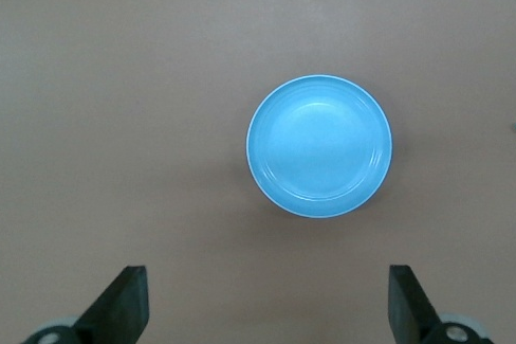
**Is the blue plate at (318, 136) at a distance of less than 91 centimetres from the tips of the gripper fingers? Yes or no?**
yes

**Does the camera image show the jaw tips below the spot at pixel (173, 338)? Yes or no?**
no

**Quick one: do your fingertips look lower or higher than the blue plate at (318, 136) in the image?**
lower

